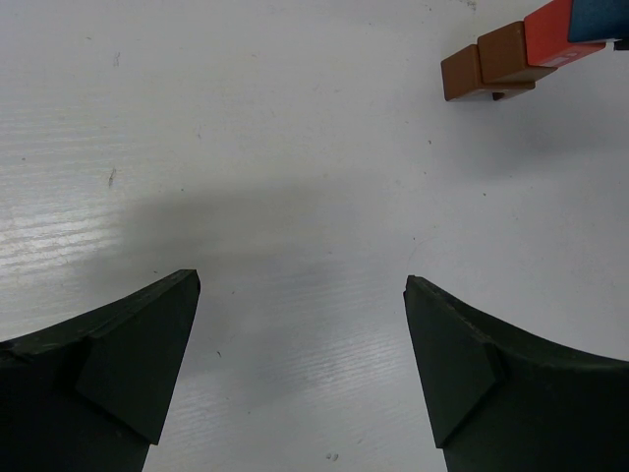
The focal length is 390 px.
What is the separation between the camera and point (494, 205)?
0.987 ft

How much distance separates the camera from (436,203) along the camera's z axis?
278 mm

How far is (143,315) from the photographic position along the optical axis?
0.106 m

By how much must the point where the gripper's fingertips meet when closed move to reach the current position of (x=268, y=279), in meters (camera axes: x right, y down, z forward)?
(-0.021, 0.007, 0.079)

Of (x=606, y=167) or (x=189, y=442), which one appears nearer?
(x=189, y=442)

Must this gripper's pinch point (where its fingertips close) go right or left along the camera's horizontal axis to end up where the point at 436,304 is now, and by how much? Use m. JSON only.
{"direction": "right", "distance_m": 0.041}

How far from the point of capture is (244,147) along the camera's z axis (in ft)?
0.728

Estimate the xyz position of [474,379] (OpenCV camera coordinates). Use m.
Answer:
(0.036, 0.031, 0.086)

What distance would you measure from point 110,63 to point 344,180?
0.471 feet

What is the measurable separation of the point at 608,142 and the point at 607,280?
13.1 cm

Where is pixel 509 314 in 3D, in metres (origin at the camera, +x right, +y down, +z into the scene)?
(0.157, 0.060, 0.309)

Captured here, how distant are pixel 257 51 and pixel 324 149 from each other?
0.069 meters

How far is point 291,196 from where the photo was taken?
0.233 metres

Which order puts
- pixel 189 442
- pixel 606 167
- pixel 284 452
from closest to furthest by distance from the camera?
pixel 189 442 < pixel 284 452 < pixel 606 167

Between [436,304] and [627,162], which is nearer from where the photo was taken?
[436,304]

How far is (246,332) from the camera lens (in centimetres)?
22.3

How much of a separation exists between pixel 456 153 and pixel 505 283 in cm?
11.1

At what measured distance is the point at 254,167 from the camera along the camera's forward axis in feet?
0.735

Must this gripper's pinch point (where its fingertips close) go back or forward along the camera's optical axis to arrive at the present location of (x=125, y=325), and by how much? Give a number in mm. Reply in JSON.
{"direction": "back", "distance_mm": 54}

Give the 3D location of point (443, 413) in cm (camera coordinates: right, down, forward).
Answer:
(3.6, 4.8, 10.5)

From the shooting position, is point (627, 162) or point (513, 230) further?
point (627, 162)

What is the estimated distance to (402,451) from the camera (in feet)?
0.878

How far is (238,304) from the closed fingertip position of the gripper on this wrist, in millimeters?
83

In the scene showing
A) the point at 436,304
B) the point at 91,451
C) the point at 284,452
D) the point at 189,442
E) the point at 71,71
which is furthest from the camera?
the point at 284,452

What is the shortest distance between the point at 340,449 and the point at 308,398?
0.044 m

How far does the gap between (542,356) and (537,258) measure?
289 millimetres

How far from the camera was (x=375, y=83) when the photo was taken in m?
0.257
